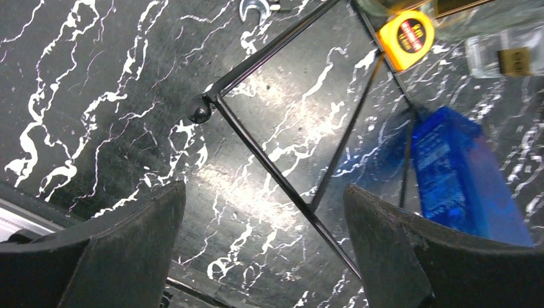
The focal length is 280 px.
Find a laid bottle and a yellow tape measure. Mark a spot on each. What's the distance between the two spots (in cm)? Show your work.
Laid bottle: pixel (505, 52), depth ≈ 31.3 cm
Yellow tape measure: pixel (407, 33), depth ≈ 32.0 cm
Gap across the image ≈ 11.2 cm
Depth gap = 32.0 − 31.3 = 0.7 cm
Straight-line distance = √(gap across the image² + depth gap²) = √(11.2² + 0.7²) = 11.2 cm
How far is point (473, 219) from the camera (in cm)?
25.3
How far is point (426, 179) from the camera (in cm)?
34.6
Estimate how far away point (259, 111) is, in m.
0.332
